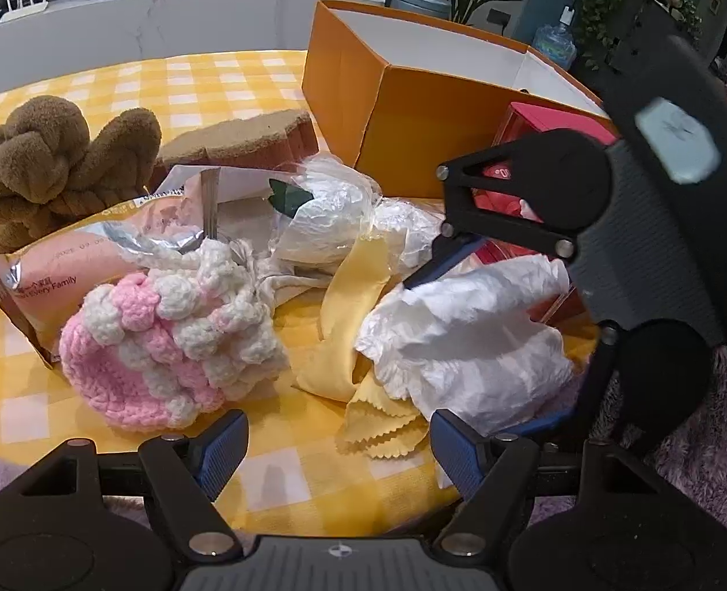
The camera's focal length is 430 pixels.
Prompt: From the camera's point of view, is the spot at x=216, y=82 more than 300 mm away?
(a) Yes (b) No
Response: a

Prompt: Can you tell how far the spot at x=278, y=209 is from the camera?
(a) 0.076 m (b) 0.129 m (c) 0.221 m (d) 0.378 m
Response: c

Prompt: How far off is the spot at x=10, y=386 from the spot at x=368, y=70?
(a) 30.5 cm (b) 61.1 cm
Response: a

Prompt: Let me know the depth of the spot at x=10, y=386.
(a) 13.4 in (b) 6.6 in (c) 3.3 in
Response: b

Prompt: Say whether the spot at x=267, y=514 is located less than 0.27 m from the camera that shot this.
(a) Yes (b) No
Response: a

